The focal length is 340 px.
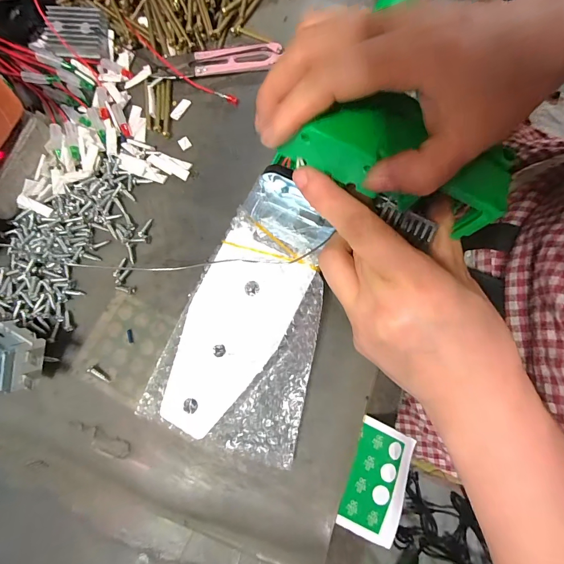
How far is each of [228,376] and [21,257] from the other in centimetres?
17.1

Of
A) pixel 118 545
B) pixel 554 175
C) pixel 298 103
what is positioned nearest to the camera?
pixel 298 103

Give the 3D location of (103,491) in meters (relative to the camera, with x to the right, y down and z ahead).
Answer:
(-0.105, 0.124, 0.201)

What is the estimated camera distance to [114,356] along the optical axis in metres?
0.222

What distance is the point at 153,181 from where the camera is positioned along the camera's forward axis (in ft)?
0.814

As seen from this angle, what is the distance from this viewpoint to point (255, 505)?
0.643 ft

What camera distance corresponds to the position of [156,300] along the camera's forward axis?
0.755 feet

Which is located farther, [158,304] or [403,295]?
[158,304]

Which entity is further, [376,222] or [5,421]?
[5,421]

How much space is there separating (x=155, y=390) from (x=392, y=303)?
0.479ft

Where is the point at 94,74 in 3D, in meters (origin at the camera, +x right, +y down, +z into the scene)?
(-0.148, -0.163, 0.268)

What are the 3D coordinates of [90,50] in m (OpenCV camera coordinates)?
(-0.150, -0.181, 0.267)

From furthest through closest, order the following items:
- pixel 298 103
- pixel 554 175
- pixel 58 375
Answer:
pixel 554 175
pixel 58 375
pixel 298 103

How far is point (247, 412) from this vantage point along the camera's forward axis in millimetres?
195

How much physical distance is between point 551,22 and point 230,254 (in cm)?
18.4

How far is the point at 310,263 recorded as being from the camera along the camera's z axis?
0.662 ft

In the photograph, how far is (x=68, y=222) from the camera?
0.239m

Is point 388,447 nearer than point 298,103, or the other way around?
point 298,103

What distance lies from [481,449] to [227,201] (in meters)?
0.209

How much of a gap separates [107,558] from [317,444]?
136 mm

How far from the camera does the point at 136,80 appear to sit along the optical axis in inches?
10.57

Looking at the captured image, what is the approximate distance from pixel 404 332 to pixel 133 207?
20.1cm

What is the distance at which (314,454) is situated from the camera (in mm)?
202
